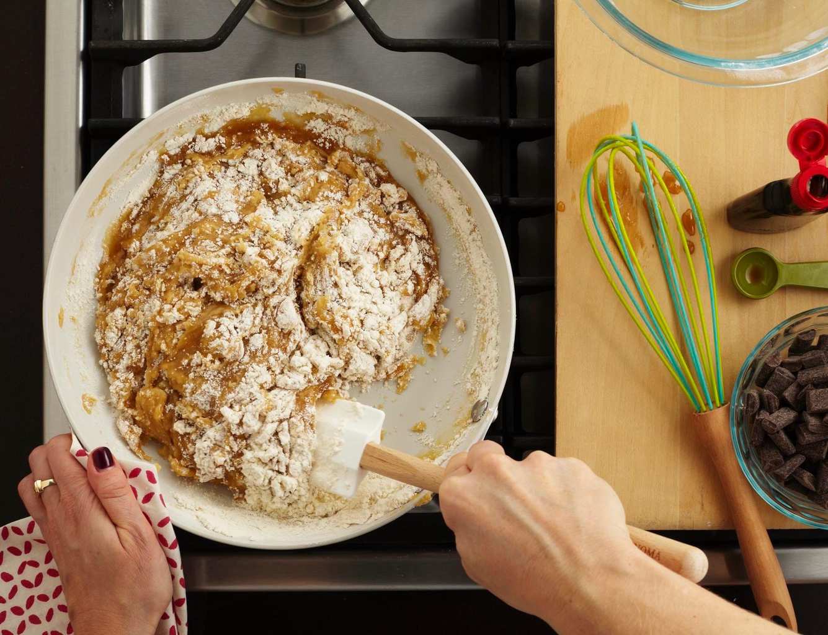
depth at the white skillet at pixel (399, 409) ... 649 millimetres
distance camera to pixel (19, 3) ... 729 millimetres
Distance (the whisk at pixel (692, 330), the silicone spatula at pixel (367, 455)) ... 224 millimetres
nearest pick (the whisk at pixel (692, 330), pixel (800, 30)) ... Pixel (800, 30)
the silicone spatula at pixel (367, 455) distance from viewpoint ... 589 millimetres
lens-to-pixel (240, 129) distance ... 628 millimetres
